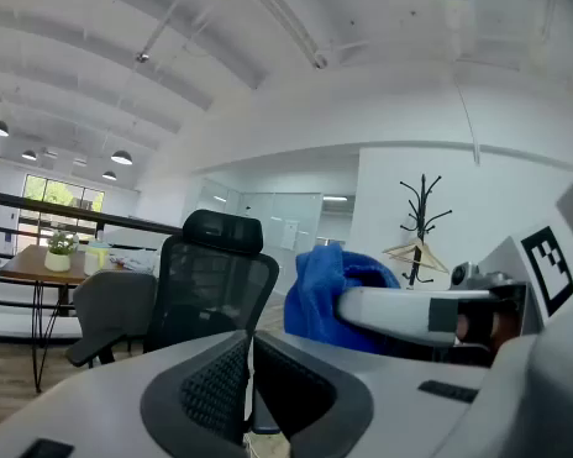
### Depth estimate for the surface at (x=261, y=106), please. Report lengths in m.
~2.606 metres

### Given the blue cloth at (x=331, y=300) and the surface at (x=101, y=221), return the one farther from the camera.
the surface at (x=101, y=221)

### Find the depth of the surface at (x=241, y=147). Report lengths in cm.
~266.2 centimetres

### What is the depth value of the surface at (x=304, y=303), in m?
~0.128 metres

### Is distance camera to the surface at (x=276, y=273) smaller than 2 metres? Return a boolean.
true

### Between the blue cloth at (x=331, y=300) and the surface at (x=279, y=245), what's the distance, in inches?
~166.6 inches

